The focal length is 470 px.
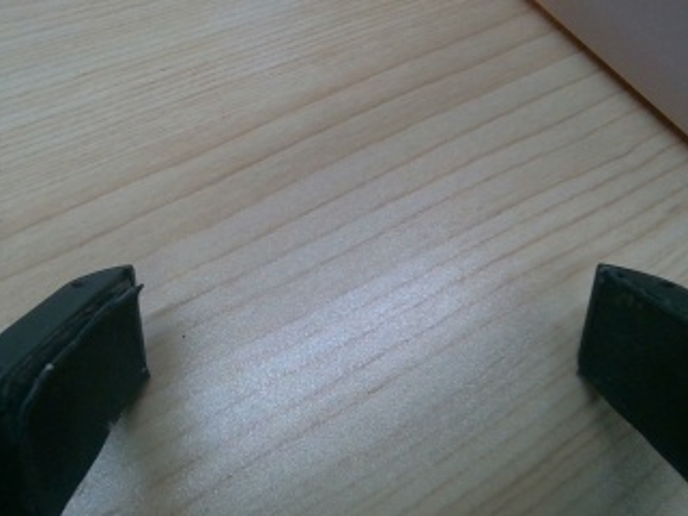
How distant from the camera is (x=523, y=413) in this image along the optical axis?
0.330 ft

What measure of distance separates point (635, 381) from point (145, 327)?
9.6 cm

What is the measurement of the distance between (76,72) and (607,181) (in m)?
0.155

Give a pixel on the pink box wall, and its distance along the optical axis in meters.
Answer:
(680,74), 0.131 meters

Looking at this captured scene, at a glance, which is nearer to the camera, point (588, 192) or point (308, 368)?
point (308, 368)

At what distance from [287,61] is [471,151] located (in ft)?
0.202

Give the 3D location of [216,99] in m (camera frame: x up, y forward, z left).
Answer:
(0.046, 0.133, 0.037)

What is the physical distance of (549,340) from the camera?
0.108 m

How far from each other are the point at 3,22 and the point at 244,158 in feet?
0.320

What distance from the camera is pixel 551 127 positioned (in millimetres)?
136

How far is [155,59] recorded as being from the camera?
0.454 ft

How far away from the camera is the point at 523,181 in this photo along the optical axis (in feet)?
0.417

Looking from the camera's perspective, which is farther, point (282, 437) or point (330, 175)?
point (330, 175)

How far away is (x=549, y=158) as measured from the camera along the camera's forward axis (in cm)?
13.1

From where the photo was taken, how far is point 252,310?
0.106 meters

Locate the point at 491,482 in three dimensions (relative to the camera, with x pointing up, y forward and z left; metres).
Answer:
(-0.045, 0.094, -0.029)

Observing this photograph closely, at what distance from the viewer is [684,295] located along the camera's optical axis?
3.07 inches

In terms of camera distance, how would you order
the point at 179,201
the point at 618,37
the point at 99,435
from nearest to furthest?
the point at 99,435, the point at 179,201, the point at 618,37
